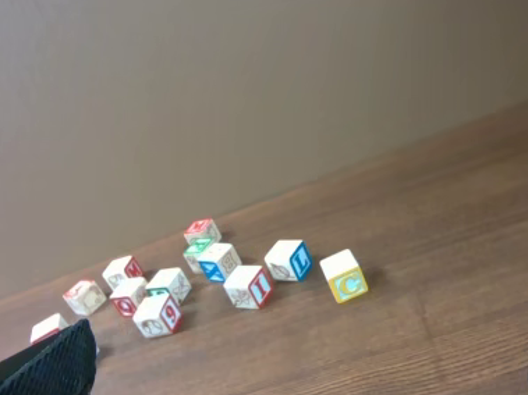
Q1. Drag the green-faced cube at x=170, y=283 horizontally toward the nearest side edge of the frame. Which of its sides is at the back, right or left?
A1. right

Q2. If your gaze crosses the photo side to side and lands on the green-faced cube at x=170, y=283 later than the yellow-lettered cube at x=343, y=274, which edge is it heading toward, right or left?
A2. left

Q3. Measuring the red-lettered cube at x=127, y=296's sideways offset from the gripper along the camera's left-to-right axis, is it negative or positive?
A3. negative

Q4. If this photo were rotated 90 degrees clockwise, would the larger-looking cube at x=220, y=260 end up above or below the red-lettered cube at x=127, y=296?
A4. below

